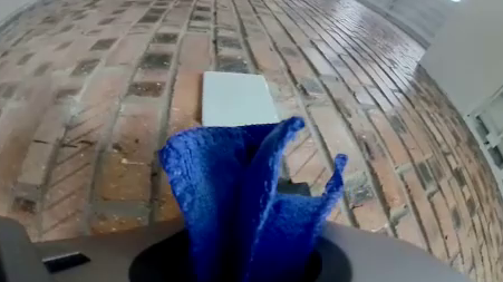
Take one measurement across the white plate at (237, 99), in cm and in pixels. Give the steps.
Real size ≈ 9.0 cm
Edge pixels: (201, 99), (272, 99)
Size in the image = 272 − 201 = 71 px
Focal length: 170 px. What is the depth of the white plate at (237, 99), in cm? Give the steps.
Distance = focal length × real size ÷ size in the image = 170 × 9.0 ÷ 71 = 21.5 cm
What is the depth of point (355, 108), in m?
0.262
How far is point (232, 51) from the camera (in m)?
0.287
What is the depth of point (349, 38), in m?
0.518
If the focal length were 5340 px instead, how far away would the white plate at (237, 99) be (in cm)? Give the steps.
Distance = focal length × real size ÷ size in the image = 5340 × 9.0 ÷ 71 = 676.9 cm
